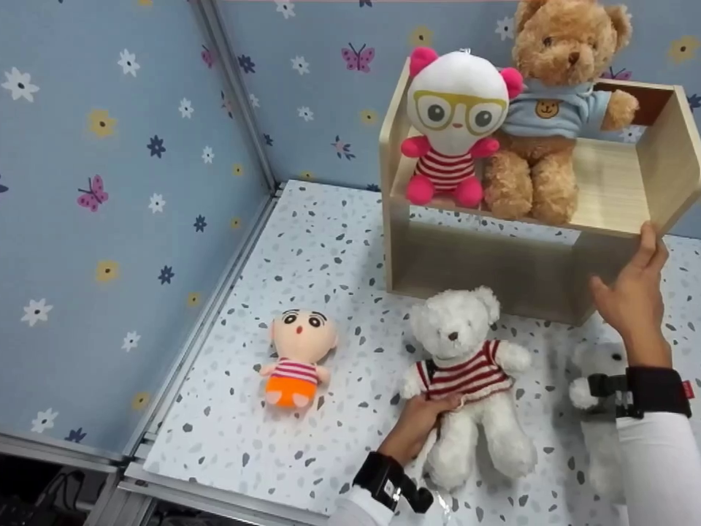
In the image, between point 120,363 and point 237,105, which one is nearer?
point 120,363

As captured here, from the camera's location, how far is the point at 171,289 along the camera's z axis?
807 mm

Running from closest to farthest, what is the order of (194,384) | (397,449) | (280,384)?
(397,449), (280,384), (194,384)

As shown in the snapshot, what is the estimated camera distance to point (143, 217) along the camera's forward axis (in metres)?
0.71

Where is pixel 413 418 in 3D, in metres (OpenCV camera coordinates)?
(0.100, 0.245, 0.597)

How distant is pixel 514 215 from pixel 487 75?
0.589 feet

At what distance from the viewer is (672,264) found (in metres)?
0.79

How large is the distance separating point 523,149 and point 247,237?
69.6 centimetres

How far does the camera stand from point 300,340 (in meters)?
0.69

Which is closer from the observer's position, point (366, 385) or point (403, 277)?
point (366, 385)

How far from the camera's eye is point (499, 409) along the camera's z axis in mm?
574

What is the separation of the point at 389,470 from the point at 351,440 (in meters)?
0.13

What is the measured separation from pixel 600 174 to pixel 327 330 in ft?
1.75

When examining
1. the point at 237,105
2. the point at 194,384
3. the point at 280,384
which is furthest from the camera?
the point at 237,105

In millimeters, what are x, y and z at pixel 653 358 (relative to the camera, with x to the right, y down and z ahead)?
(367, 116, 423)

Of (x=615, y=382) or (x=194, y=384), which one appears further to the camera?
(x=194, y=384)

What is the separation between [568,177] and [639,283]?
0.568 feet

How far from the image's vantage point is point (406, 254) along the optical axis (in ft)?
2.85

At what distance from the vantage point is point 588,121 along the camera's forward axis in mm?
501

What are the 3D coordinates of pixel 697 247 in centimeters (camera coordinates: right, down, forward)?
(80.5, -3.6, 80.2)

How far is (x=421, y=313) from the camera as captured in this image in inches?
25.06

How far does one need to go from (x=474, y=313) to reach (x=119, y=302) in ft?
1.94

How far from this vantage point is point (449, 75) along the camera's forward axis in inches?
17.51
